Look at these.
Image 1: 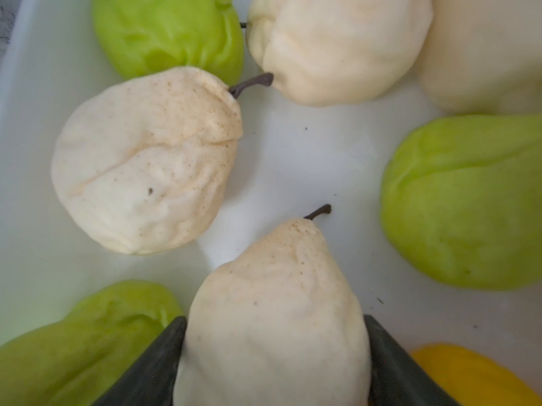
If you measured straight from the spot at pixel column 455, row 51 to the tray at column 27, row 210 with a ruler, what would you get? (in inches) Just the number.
7.2
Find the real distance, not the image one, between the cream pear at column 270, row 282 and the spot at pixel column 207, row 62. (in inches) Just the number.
3.7
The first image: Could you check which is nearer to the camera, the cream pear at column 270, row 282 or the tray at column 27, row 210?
cream pear
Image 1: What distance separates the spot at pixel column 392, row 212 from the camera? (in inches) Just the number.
3.8
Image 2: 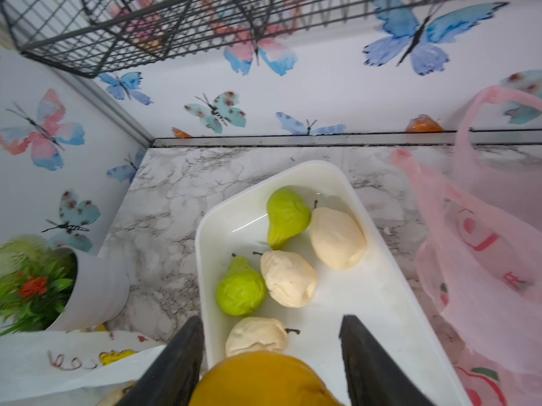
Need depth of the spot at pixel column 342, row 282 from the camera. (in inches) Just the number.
13.1
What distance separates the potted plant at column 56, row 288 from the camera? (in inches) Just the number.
12.7
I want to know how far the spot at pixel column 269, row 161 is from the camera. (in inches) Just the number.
18.3
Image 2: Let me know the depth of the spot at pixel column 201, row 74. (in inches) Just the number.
16.4
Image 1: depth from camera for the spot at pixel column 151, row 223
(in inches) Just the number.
3.3
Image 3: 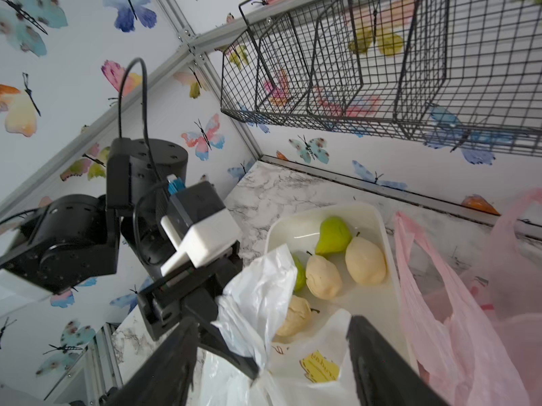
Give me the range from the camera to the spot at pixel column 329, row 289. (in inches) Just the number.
16.5
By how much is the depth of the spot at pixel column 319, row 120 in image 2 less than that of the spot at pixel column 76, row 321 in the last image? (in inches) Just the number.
8.1
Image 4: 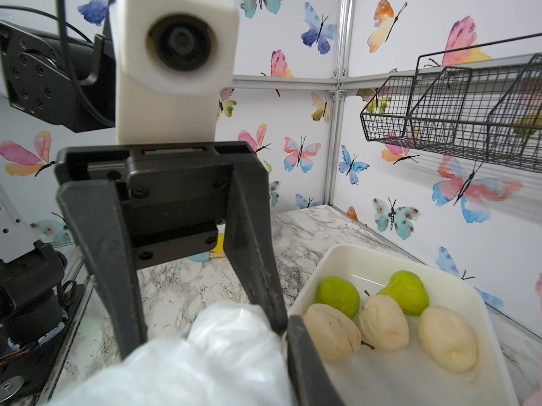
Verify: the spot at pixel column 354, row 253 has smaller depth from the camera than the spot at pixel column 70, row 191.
no
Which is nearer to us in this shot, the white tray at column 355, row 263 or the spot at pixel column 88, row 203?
spot at pixel column 88, row 203
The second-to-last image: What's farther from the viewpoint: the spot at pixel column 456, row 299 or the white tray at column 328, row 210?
white tray at column 328, row 210
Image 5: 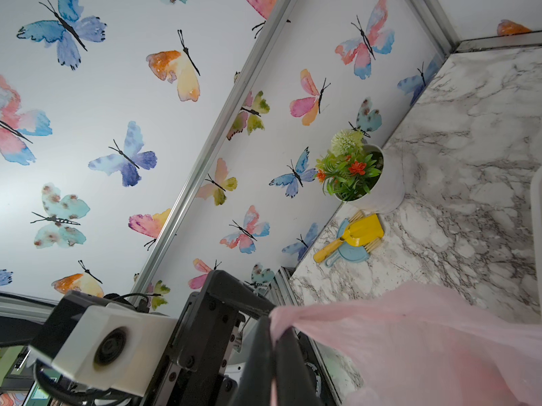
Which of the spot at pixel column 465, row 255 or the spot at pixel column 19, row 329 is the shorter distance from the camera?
spot at pixel column 465, row 255
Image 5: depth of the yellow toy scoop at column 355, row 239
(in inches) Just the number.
21.5
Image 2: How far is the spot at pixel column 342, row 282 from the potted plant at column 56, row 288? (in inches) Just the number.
16.4
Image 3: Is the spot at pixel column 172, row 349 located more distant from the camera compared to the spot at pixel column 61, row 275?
no
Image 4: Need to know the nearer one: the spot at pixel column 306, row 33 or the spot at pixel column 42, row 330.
spot at pixel column 42, row 330
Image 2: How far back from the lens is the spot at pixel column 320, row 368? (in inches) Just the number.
11.8
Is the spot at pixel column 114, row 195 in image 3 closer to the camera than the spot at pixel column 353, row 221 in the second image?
yes
